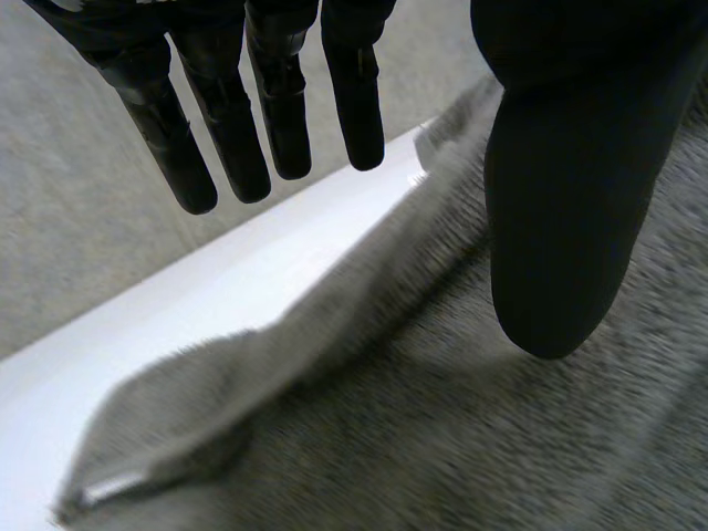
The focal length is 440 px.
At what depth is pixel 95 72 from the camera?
526mm

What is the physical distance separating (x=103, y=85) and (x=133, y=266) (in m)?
0.23

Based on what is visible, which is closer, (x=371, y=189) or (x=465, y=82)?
(x=371, y=189)

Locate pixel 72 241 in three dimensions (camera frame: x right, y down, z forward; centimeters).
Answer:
(-35.2, -3.4, 53.7)

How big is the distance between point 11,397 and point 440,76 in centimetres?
84.3

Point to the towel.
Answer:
[441, 443]

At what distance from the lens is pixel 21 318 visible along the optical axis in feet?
1.70

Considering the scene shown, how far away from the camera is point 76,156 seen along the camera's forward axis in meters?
0.53

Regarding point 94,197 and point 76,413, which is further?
point 94,197

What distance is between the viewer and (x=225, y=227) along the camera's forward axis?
649 millimetres

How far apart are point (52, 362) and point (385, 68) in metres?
0.68

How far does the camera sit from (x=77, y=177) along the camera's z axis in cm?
53.1

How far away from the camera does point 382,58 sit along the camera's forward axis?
774mm

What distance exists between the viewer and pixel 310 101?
70.1cm

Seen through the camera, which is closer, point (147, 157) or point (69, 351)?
point (69, 351)

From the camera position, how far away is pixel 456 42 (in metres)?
0.88

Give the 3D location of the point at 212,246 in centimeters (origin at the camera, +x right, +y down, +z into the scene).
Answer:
(-20.1, -3.3, 61.4)

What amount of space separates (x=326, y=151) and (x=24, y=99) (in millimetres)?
408
